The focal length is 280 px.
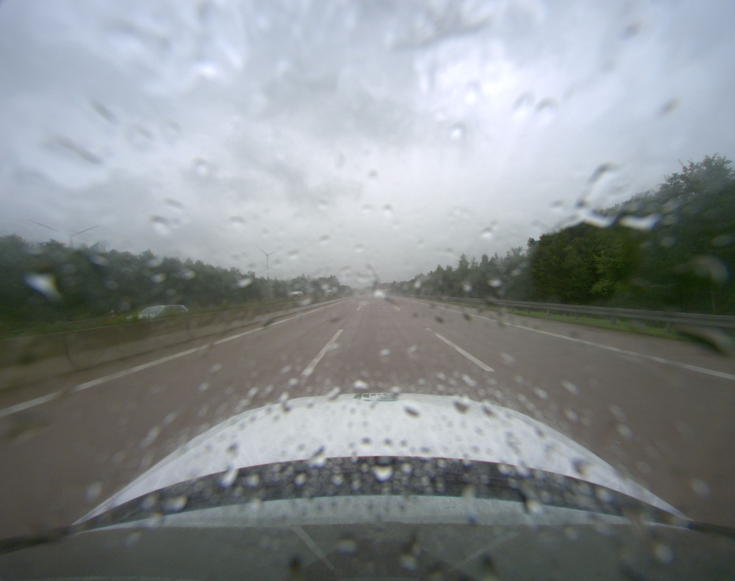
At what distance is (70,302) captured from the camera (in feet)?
159

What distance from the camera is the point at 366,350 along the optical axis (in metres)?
7.28

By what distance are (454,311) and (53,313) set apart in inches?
2516

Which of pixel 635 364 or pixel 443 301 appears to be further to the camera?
pixel 443 301

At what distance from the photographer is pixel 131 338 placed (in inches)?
270

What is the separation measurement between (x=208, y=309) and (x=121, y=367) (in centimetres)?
519

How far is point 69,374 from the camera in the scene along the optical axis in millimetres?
5285

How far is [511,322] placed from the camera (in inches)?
491

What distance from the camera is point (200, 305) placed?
1001 centimetres

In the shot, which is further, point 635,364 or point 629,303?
point 629,303

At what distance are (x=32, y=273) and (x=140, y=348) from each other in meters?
60.2

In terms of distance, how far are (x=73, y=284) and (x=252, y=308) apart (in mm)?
56984

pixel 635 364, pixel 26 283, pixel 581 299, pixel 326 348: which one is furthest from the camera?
pixel 26 283

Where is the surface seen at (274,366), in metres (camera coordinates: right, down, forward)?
(-2.07, 1.61, 5.81)

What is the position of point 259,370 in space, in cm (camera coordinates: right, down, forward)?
(-226, 160, 550)

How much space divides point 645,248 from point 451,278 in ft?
166

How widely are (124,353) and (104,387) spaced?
8.04ft

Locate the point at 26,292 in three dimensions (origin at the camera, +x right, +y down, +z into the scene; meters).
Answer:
(-52.03, 0.62, 41.38)

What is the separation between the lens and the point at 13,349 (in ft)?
15.3

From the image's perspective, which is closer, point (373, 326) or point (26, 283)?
point (373, 326)

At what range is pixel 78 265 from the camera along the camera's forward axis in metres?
51.3

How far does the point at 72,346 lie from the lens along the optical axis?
5.59 metres

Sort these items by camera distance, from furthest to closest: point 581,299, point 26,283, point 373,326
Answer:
point 26,283, point 581,299, point 373,326
